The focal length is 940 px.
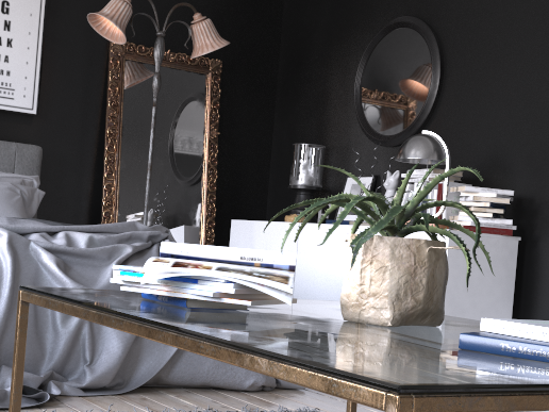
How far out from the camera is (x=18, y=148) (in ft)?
22.2

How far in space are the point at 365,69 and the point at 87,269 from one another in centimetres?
341

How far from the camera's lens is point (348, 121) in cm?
726

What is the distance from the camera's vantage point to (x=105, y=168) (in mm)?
7181

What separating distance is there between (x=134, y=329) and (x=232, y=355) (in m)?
0.36

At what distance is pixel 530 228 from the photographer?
5670mm

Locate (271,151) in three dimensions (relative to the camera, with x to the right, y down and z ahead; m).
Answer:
(-0.02, -0.46, 8.13)

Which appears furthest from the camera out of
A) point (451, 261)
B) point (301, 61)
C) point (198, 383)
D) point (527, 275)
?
point (301, 61)

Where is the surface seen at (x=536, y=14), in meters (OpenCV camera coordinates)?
(1.57, -1.15, 5.80)

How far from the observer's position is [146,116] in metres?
7.41

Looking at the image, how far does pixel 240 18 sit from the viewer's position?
7.95 metres

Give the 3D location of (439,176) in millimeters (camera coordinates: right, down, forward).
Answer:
(346, -62, 1996)

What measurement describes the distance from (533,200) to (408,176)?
382 centimetres

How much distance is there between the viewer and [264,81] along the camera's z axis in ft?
26.5

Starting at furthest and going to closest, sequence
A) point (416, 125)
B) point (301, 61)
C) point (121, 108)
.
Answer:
point (301, 61), point (121, 108), point (416, 125)

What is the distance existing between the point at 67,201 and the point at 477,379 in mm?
6170

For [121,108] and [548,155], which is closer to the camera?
[548,155]

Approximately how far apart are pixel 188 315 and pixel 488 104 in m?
4.54

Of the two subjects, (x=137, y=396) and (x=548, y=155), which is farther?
(x=548, y=155)

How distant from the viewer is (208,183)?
766 centimetres

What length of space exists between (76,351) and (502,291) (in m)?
2.62

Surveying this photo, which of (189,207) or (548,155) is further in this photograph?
(189,207)

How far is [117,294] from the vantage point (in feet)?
7.60
